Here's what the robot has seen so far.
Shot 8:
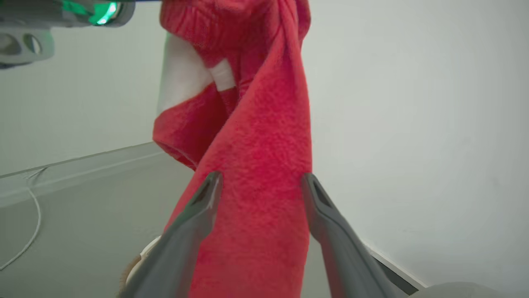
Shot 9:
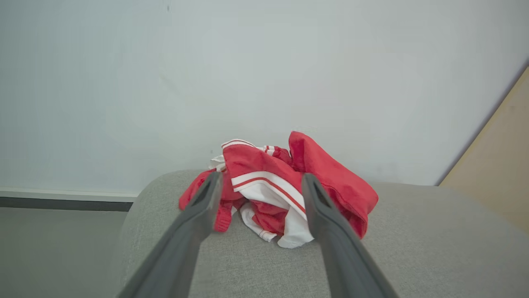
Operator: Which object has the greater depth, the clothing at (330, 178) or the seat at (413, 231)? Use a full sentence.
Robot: Of the clothing at (330, 178) and the seat at (413, 231), the one sitting further away is the seat.
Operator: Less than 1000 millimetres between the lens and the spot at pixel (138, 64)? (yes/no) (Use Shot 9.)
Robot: Yes.
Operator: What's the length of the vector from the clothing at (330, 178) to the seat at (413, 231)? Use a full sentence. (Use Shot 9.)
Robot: The direct distance between the clothing at (330, 178) and the seat at (413, 231) works out to 231 millimetres.
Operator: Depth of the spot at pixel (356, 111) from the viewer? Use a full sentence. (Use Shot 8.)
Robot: Looking through the camera, the spot at pixel (356, 111) is about 505 millimetres away.
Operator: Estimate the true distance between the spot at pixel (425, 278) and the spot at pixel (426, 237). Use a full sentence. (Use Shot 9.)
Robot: The vector from the spot at pixel (425, 278) to the spot at pixel (426, 237) has a length of 105 millimetres.
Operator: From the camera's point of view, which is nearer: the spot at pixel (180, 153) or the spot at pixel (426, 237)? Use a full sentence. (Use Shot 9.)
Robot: Of the spot at pixel (180, 153) and the spot at pixel (426, 237), the lower depth value goes to the spot at pixel (426, 237).
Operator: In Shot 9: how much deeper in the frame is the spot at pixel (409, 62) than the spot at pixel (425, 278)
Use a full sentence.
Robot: The front-to-back separation from the spot at pixel (425, 278) back to the spot at pixel (409, 62) is 393 millimetres.
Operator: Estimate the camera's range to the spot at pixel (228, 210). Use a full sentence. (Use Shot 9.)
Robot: The spot at pixel (228, 210) is at a depth of 262 millimetres.
